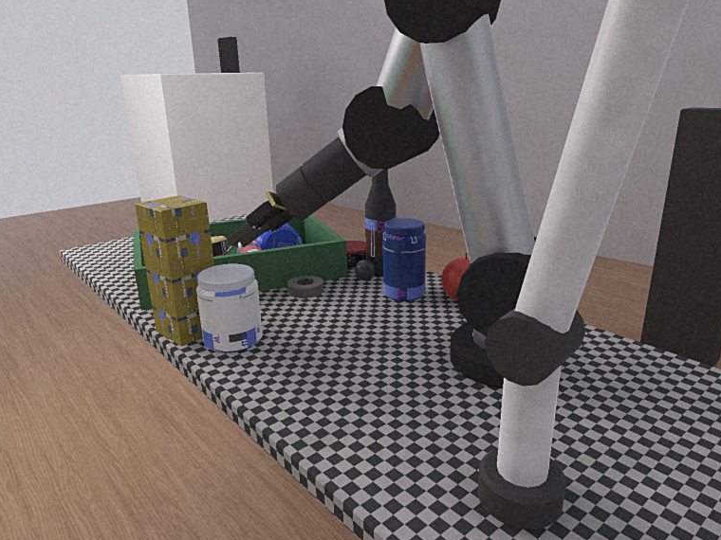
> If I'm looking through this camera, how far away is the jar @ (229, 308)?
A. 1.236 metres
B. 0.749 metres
B. 0.749 metres
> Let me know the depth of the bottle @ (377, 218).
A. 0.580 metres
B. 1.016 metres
B. 1.016 metres
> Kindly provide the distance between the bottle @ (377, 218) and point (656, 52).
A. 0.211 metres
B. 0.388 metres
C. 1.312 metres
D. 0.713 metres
D. 0.713 metres
